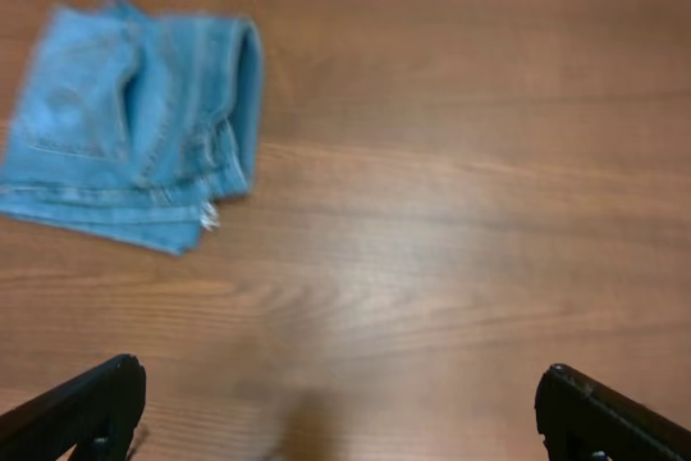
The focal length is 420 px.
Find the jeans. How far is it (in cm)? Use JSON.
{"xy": [131, 146], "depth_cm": 42.2}
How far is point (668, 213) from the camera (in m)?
0.481
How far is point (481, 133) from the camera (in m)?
0.490
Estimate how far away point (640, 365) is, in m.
0.445
